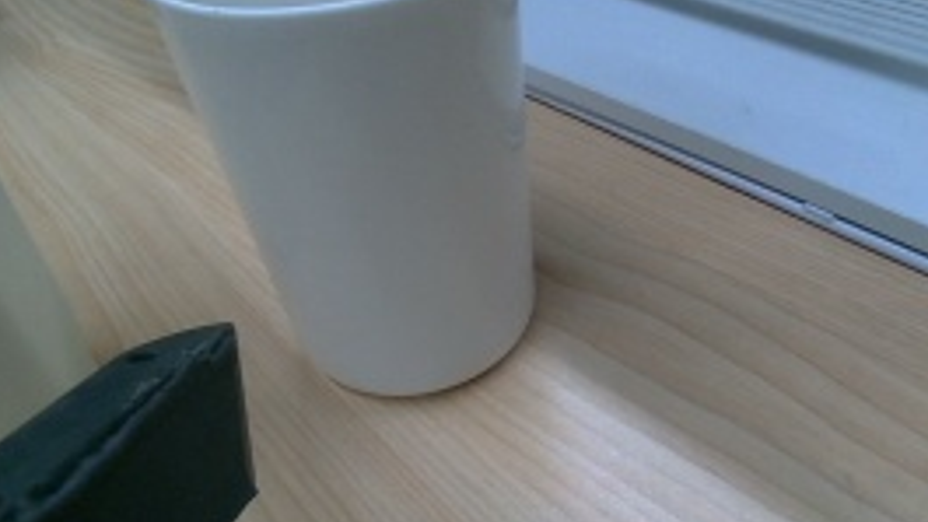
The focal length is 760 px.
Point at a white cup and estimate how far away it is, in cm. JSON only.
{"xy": [320, 26], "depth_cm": 12.4}
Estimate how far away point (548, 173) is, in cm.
26.6
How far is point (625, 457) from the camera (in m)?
0.177
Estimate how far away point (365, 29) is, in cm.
12.6
